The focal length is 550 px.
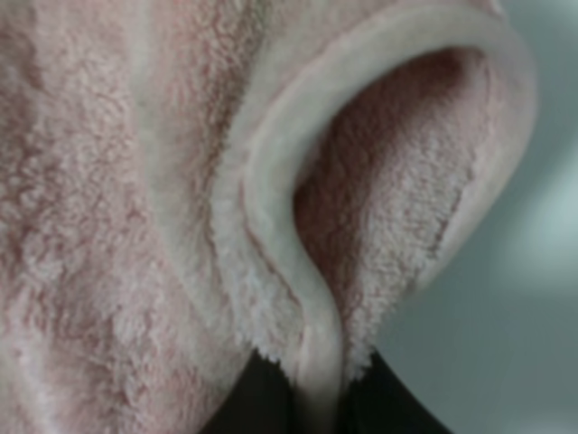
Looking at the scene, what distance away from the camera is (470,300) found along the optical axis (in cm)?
14.8

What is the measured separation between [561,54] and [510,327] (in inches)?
2.77

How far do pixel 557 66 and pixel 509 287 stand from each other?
0.056 meters

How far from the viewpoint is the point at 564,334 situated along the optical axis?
14.8cm

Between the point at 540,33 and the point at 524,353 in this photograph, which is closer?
the point at 540,33

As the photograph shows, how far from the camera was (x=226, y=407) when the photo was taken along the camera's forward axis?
8.7 centimetres

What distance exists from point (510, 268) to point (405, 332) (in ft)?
0.107

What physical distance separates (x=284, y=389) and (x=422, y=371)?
0.075 meters

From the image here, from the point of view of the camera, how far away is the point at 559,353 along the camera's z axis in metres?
0.150

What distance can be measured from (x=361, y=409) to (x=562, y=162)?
0.281 feet

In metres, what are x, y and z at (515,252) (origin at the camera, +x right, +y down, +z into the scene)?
(0.058, 0.009, 0.143)

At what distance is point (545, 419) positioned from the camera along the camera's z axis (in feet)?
0.511

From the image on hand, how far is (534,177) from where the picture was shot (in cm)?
13.7

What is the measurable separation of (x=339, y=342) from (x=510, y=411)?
93 millimetres

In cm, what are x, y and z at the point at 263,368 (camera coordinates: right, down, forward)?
(-0.5, 2.6, 9.7)

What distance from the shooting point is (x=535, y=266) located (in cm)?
14.3

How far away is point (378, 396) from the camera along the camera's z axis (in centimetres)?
8.9

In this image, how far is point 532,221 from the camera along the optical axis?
0.140m

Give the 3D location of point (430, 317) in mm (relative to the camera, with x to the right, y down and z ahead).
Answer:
(38, 27, 150)
